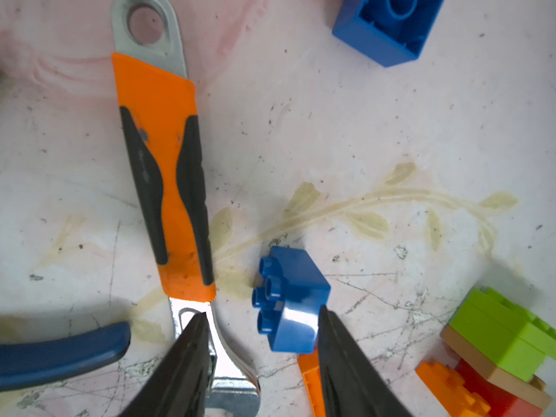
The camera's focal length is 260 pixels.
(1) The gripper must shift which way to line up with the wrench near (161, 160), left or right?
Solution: Left
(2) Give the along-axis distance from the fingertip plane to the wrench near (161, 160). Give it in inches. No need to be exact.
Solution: Approx. 1 inch
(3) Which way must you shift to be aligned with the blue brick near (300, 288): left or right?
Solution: Right
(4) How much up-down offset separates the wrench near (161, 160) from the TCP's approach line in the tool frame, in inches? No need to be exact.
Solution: 2 inches up
